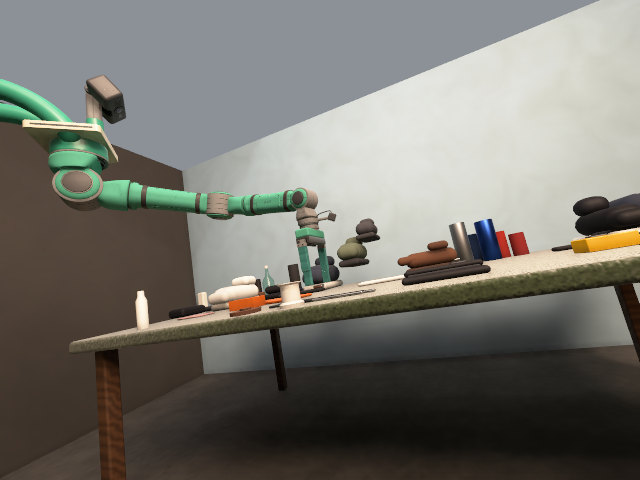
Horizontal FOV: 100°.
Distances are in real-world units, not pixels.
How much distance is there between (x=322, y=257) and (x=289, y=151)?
2.244m

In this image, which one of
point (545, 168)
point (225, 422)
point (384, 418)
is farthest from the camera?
point (545, 168)

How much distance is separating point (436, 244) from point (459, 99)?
161.6 cm

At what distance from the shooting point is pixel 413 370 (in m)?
2.077

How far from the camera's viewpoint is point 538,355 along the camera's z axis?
6.344ft

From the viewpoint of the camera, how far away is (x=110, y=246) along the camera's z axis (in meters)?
2.451

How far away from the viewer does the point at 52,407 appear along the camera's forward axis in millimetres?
1867

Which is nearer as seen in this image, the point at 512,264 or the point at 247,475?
the point at 512,264

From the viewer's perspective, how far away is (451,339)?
221.8 cm

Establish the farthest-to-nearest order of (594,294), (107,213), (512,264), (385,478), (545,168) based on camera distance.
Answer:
1. (107,213)
2. (545,168)
3. (594,294)
4. (385,478)
5. (512,264)

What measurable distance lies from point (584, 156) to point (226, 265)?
3.362 m

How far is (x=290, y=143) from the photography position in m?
2.912

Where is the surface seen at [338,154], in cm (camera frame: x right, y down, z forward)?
(18.6, -86.1, 270.3)

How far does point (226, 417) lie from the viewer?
1.855 metres

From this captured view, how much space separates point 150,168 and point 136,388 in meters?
2.239

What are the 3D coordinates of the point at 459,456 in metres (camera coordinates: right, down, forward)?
(0.571, 0.887, 1.100)

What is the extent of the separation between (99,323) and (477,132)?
3553 mm

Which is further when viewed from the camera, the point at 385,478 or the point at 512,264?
the point at 385,478

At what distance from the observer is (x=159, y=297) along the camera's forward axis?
2.784 meters

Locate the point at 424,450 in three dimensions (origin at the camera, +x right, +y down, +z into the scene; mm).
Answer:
(456, 919, 1172)

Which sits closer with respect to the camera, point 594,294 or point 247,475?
point 247,475

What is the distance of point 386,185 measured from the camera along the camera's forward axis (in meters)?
2.507

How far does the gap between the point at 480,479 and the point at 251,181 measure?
292.3 cm
